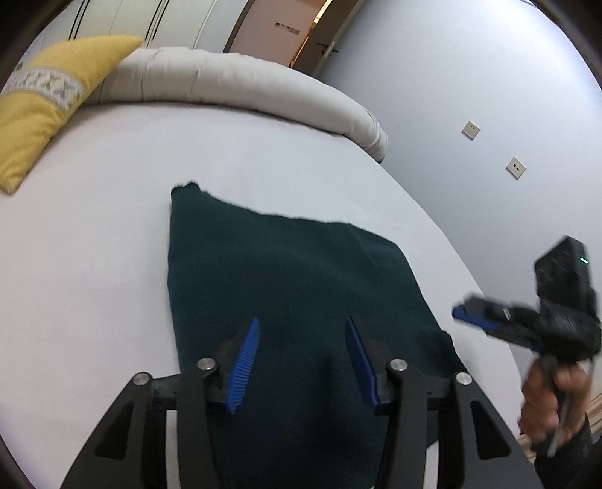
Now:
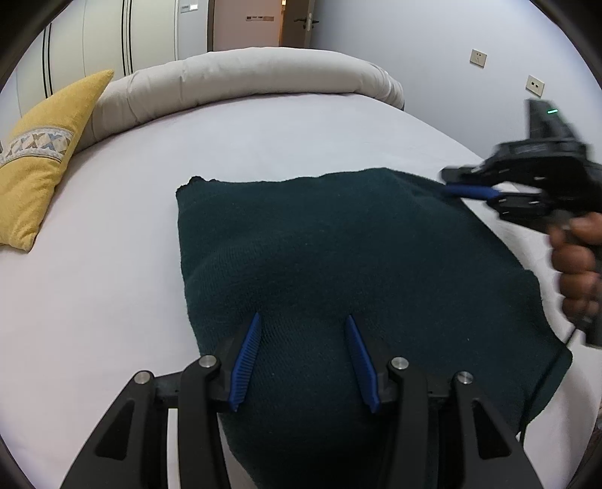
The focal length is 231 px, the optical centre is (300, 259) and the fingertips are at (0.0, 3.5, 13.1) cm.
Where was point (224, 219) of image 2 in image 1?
[210, 229]
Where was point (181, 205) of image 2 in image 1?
[175, 203]
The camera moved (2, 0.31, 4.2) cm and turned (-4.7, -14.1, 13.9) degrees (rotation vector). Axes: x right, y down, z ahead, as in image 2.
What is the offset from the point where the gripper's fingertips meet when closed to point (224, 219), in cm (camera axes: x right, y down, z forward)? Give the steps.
In image 1: (210, 229)
Lens distortion: small
Corrected for the turn = (210, 229) rotated by (4.7, 14.1, -13.9) degrees = (263, 227)
Disparity in x = 263 − 224 = 39 px
Pixels from centre = 263 − 300 = -37 px
Depth = (focal length × move right − pixels from centre × move ahead) ÷ disparity = (231 × 2 − (-37) × 4.2) ÷ 39 = (462 − (-155.4)) ÷ 39 = 617.4 ÷ 39 = 15.8 cm
Right of the camera ≈ -5.5 cm
Down from the camera ≈ -2.9 cm
From the fingertips = (right, down, depth) − fingertips = (-5.5, -2.9, 15.8) − (0.0, 3.5, 13.1) = (-5.5, -6.4, 2.7) cm
Is that point where the fingertips would close? no
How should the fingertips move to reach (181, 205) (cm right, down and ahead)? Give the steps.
In image 1: (175, 203)
Lens distortion: too large to triangulate
Estimated depth ≈ 17.8 cm
Right of the camera ≈ -10.4 cm
Down from the camera ≈ -4.7 cm
From the fingertips = (right, down, depth) − fingertips = (-10.4, -4.7, 17.8) − (0.0, 3.5, 13.1) = (-10.4, -8.2, 4.7) cm
Is that point where the fingertips would close? no
